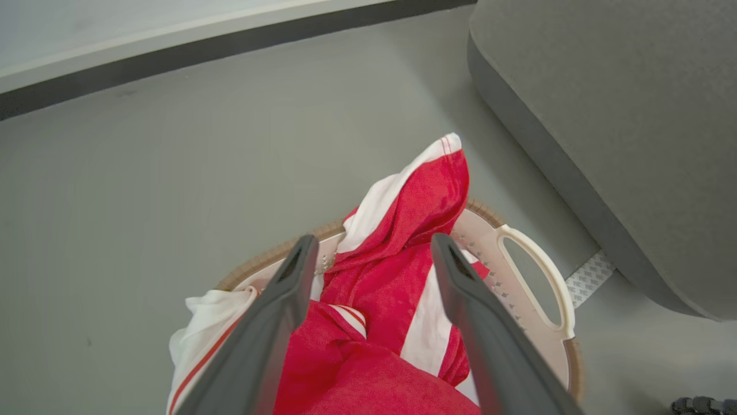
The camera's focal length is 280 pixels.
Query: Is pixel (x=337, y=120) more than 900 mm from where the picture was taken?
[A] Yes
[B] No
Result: [B]
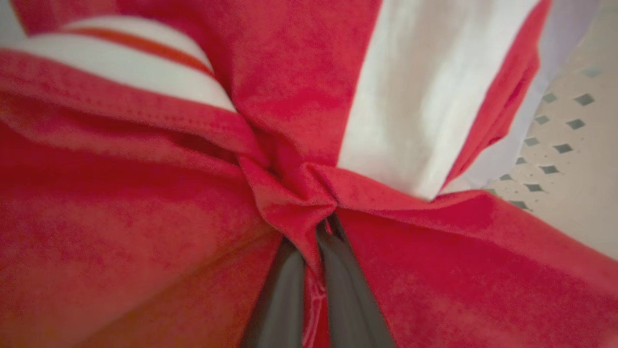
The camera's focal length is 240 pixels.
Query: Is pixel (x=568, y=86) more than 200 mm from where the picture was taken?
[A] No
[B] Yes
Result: [A]
